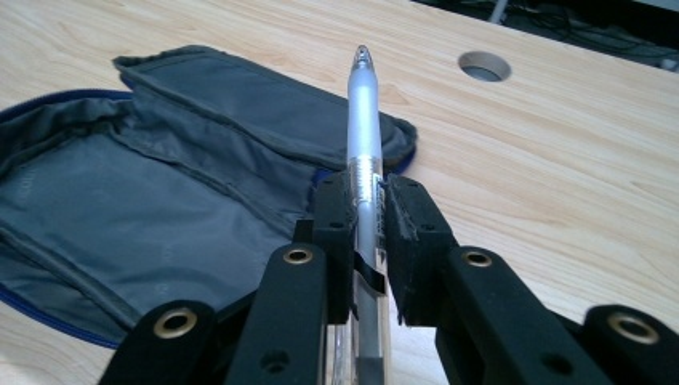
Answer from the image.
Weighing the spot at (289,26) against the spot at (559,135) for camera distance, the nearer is the spot at (559,135).
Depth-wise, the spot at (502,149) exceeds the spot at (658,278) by 6cm.
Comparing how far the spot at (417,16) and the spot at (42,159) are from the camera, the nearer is the spot at (42,159).
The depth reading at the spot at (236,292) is 18cm.
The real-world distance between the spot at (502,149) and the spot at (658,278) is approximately 12cm.
